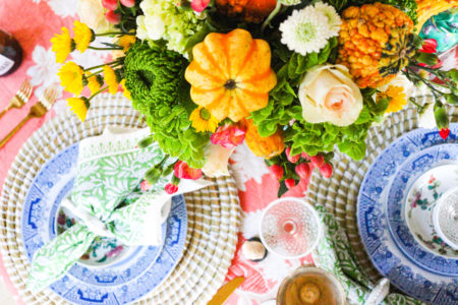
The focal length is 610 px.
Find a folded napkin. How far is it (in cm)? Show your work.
Location: (105, 200)
Edges: (32, 290), (156, 145)
Size in the image = sqrt((156 - 32)**2 + (290 - 145)**2) = 191 px
Physical size ~ 29.7 cm
Depth = focal length * physical size / size in the image = 610 * 29.7 / 191 = 94.9 cm
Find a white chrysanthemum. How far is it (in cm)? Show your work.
Location: (305, 31)
Edges: (281, 40), (327, 23)
Size in the image = sqrt((327 - 281)**2 + (40 - 23)**2) = 49 px
Physical size ~ 4.8 cm
Depth = focal length * physical size / size in the image = 610 * 4.8 / 49 = 59.8 cm
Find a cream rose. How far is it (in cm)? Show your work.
Location: (330, 96)
Edges: (305, 76), (357, 117)
Size in the image = sqrt((357 - 305)**2 + (117 - 76)**2) = 66 px
Physical size ~ 6.5 cm
Depth = focal length * physical size / size in the image = 610 * 6.5 / 66 = 60.1 cm
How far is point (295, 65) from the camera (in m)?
0.63
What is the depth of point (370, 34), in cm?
59.5
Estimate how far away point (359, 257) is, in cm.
97.6
